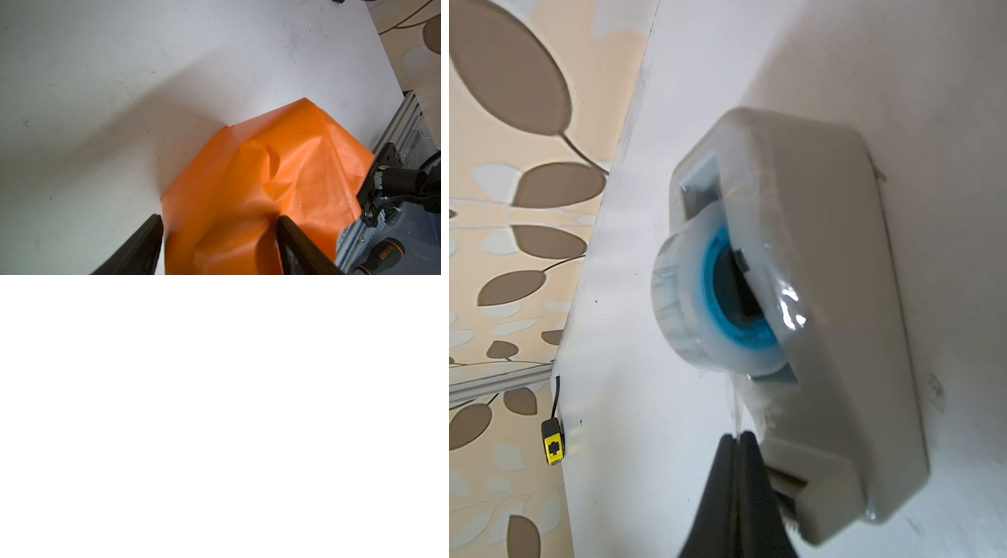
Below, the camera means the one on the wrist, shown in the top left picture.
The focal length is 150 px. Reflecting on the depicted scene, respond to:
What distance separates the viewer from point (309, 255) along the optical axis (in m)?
0.064

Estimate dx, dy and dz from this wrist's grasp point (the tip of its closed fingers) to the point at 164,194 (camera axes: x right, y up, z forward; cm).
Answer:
(-6.6, -1.4, 8.8)

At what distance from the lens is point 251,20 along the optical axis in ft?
0.829

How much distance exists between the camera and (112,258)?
6.3 cm

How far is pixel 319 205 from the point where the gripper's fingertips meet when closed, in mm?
63

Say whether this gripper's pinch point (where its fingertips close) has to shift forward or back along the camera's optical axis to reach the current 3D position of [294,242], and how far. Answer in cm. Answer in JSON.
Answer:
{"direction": "back", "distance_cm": 2.2}

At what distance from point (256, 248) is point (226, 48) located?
236 millimetres

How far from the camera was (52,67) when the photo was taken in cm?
15.9

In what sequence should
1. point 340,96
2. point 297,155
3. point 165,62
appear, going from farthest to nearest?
point 340,96 → point 165,62 → point 297,155

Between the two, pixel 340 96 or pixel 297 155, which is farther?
pixel 340 96

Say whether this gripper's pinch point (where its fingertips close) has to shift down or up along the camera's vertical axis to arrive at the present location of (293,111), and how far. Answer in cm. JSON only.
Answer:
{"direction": "up", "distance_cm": 6.8}

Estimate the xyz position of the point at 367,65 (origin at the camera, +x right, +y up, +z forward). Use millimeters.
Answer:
(358, 164, 370)

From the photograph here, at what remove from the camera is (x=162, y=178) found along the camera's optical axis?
0.623 ft

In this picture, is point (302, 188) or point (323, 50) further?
point (323, 50)

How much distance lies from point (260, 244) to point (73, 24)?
0.262m

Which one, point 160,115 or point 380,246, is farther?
point 380,246

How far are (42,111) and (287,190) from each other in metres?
0.233

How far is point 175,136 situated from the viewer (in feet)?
0.651

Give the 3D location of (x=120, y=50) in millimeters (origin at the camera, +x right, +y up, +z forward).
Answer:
(-117, 95, 181)

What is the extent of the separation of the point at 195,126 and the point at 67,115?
0.445 ft

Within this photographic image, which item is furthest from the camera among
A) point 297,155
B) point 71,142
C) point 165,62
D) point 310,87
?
point 310,87

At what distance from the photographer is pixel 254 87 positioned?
0.810ft

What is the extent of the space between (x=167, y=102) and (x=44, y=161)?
5.23 inches

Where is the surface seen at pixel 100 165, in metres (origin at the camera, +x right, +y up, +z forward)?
(-0.130, -0.028, 0.168)

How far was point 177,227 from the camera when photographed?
3.59 inches

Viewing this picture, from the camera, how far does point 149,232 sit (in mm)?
79

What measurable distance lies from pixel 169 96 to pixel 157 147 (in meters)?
0.063
